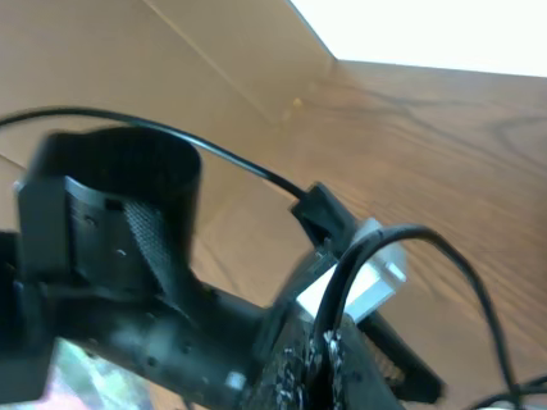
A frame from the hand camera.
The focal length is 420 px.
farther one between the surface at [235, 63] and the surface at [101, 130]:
the surface at [235, 63]
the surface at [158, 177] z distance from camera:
17.7 cm
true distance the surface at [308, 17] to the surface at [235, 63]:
19.5 cm
